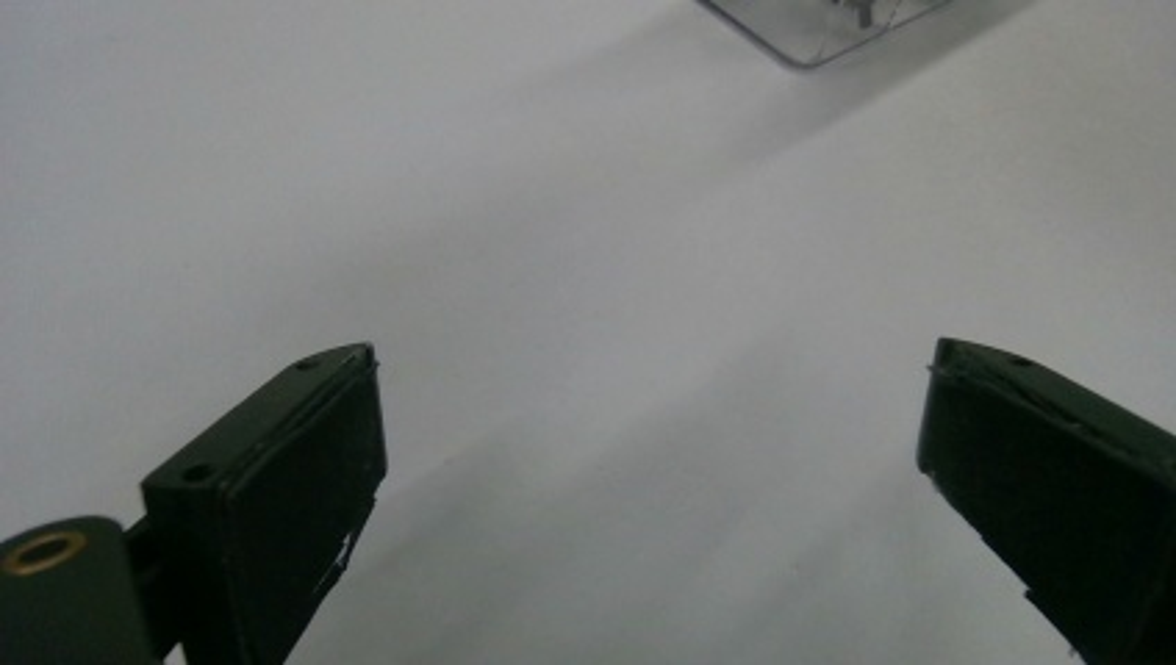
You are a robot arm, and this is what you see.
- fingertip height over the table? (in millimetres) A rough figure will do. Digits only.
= 21
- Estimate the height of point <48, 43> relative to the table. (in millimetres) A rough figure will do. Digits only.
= 0
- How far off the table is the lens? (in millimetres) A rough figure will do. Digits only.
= 120
